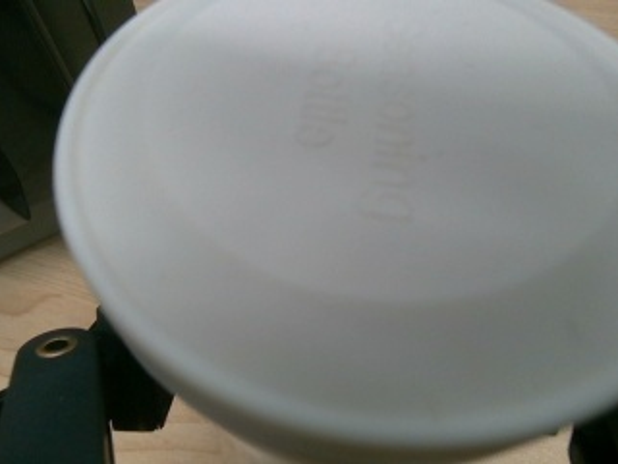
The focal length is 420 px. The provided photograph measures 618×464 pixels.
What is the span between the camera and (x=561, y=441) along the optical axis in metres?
0.150

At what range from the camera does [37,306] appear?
0.563ft

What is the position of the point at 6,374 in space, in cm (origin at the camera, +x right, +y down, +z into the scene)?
(-11.8, 5.6, 15.6)

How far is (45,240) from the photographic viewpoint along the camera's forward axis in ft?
0.622

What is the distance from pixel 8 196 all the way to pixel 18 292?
4.8cm

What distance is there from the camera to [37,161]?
0.158 meters

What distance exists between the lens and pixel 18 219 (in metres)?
0.154

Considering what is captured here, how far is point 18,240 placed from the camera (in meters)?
0.171

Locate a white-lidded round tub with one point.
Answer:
(377, 211)

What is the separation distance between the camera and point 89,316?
6.71 inches

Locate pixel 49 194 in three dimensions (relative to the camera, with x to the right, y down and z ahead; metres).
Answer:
(-0.106, -0.015, 0.165)

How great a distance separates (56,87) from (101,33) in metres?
0.027

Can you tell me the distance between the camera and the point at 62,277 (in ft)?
0.589
